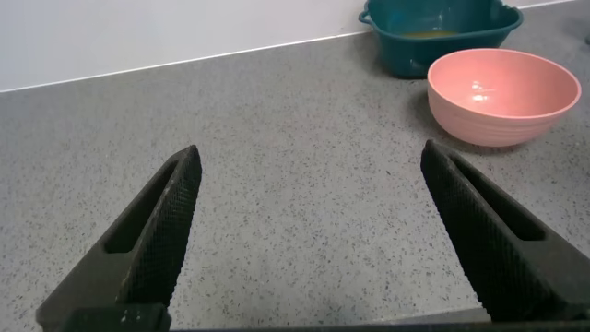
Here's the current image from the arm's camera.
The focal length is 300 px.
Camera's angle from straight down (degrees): 45
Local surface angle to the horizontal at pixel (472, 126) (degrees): 78
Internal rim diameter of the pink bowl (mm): 132
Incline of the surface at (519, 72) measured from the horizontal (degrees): 67
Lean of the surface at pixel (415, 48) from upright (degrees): 20
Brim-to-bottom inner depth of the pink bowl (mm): 55
